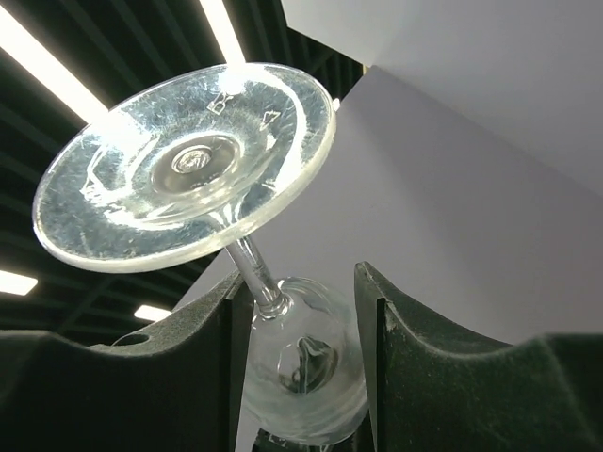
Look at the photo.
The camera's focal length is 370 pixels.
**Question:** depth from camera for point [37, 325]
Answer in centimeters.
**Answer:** That's 209 cm.

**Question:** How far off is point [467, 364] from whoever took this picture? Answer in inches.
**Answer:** Around 2 in.

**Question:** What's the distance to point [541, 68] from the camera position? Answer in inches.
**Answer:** 23 in.

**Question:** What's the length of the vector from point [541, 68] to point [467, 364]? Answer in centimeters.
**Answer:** Best guess: 71 cm.

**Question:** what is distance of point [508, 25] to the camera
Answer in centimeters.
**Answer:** Its depth is about 57 cm.

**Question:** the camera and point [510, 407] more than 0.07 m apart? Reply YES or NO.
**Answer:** NO

